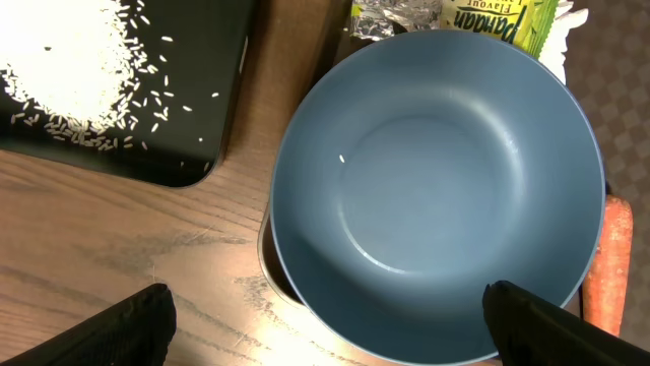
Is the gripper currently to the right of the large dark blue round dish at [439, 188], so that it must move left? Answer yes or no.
no
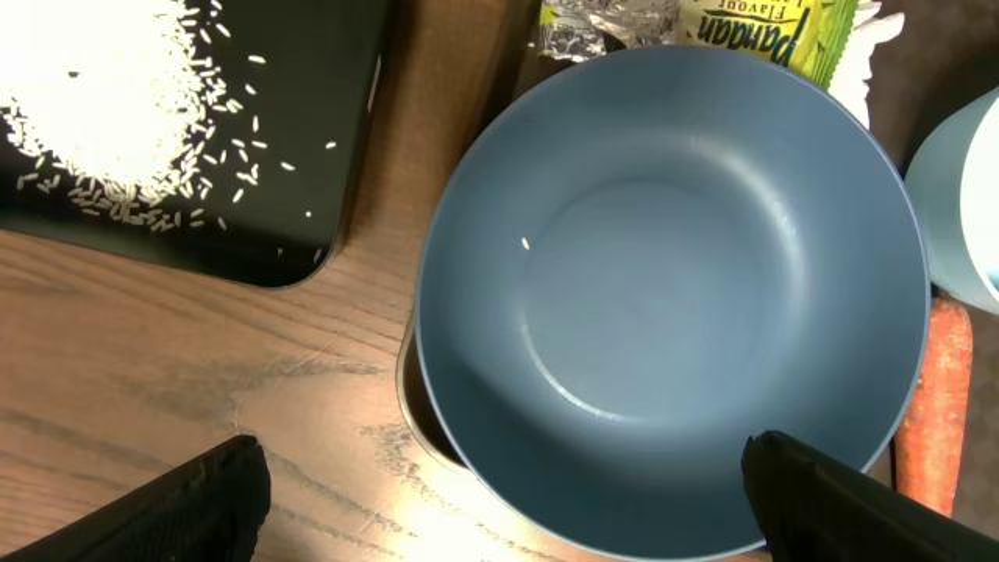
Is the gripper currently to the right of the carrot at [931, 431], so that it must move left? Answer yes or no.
no
